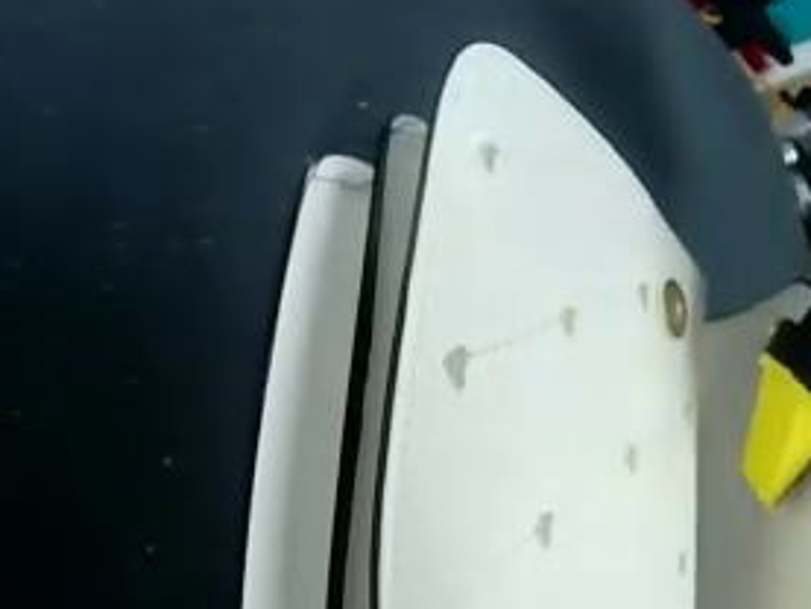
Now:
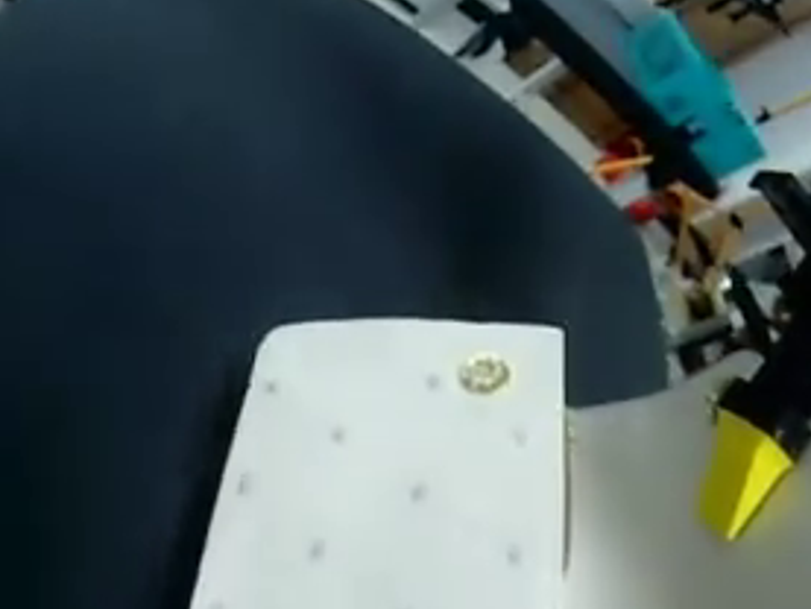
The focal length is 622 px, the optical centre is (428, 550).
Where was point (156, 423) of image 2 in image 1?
[255, 217]
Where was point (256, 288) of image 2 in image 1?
[389, 45]
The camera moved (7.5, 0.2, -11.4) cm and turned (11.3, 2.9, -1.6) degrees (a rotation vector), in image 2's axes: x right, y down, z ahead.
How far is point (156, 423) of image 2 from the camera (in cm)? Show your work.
Same point in image 1: (255, 217)
Lens distortion: too large to triangulate
Depth ≈ 25.9 cm
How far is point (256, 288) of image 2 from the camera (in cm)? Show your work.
Same point in image 1: (389, 45)
Lens distortion: too large to triangulate
Depth ≈ 30.8 cm
